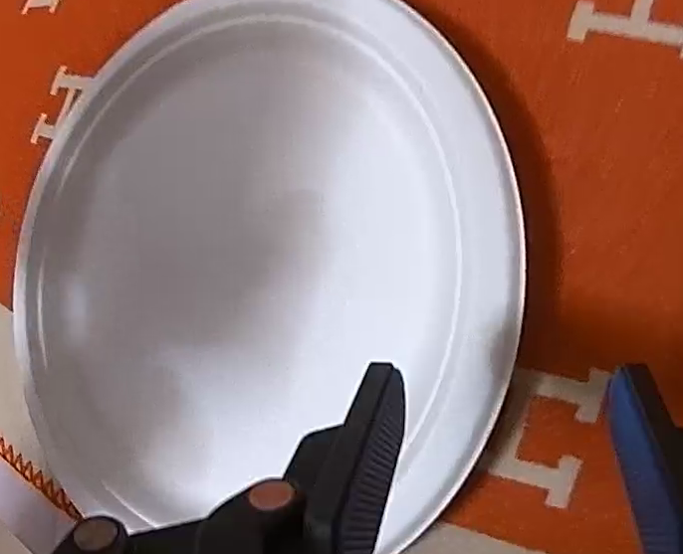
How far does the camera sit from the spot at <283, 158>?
Approximately 21.8 cm
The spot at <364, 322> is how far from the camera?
Approximately 19.6 cm
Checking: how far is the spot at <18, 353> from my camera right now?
Approximately 25.4 cm
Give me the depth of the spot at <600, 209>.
Approximately 17.2 cm
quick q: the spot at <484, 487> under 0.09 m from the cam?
No
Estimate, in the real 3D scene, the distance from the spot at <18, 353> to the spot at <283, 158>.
Approximately 15.7 cm
